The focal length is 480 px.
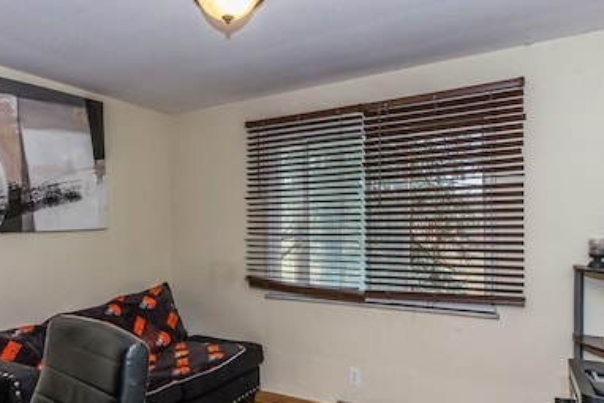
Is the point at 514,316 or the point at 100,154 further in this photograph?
the point at 100,154

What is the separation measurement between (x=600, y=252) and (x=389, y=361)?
4.33 feet

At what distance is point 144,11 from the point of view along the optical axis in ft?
7.12

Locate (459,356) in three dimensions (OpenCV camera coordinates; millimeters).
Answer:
(920, 929, 2954)

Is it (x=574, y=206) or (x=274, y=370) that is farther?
(x=274, y=370)

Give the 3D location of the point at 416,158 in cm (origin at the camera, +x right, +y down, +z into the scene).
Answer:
(68, -25, 308)

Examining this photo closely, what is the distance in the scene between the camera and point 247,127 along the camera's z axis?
3.72 metres

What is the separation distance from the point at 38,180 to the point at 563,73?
309 cm

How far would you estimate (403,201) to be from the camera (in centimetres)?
311

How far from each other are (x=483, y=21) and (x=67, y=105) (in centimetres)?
254

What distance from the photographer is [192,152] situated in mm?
4014

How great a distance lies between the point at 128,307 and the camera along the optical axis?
325cm

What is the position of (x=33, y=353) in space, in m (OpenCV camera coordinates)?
(-1.48, 0.84, 2.45)

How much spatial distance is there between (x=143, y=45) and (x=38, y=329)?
1749 mm

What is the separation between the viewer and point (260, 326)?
11.9 ft

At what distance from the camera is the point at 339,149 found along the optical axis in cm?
335

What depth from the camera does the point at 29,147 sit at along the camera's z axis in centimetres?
287

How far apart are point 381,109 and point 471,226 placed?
35.9 inches

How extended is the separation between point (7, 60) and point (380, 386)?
3051 millimetres

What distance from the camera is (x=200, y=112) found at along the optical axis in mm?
3992
